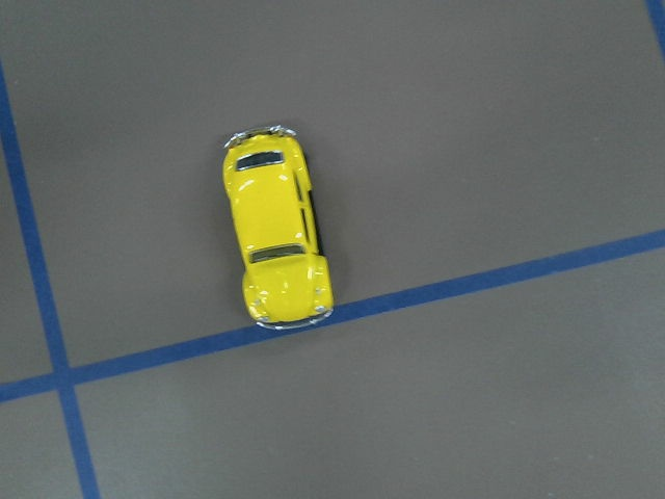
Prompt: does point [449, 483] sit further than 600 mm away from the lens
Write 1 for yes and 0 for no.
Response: 0

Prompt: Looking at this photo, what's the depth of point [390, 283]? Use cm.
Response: 26.6

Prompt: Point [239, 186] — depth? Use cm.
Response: 26.0

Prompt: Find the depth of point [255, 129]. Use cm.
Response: 26.6

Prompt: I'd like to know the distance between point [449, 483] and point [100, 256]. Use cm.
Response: 23.4

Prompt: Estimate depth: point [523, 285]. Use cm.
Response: 26.2

